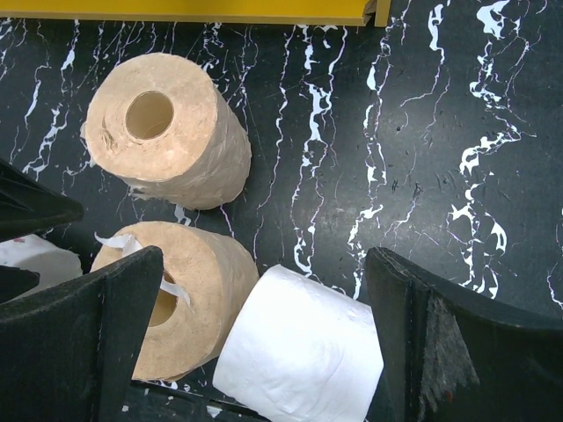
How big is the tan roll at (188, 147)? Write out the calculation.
True size ~ 15.0 cm
Endpoints: (103, 81), (242, 188)
Size in the image = sqrt((242 - 103)**2 + (188 - 81)**2) = 175 px
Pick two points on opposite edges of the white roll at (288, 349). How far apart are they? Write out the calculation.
True size ~ 9.9 cm
Endpoints: (234, 324), (375, 389)
Size in the image = sqrt((375 - 234)**2 + (389 - 324)**2) = 155 px
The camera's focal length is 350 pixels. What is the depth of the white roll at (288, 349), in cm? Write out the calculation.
Depth = focal length * true size / size in the image = 350 * 9.9 / 155 = 22.4 cm
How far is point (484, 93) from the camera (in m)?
0.329
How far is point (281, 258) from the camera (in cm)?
33.8
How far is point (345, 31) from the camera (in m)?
0.365
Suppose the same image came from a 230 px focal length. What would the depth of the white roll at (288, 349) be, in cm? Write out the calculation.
Depth = focal length * true size / size in the image = 230 * 9.9 / 155 = 14.7 cm
